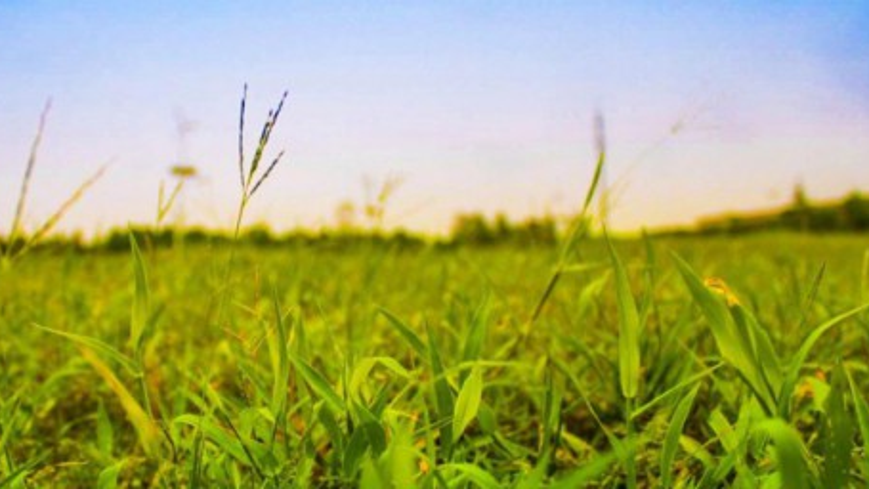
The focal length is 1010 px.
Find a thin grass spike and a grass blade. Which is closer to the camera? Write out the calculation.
Thin grass spike: pixel (27, 178), depth ≈ 57.8 cm
Grass blade: pixel (627, 327), depth ≈ 47.1 cm
Depths: 47.1 < 57.8
Closer: grass blade
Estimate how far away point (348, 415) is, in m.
0.477
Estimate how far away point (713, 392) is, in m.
0.617
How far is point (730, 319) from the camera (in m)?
0.435
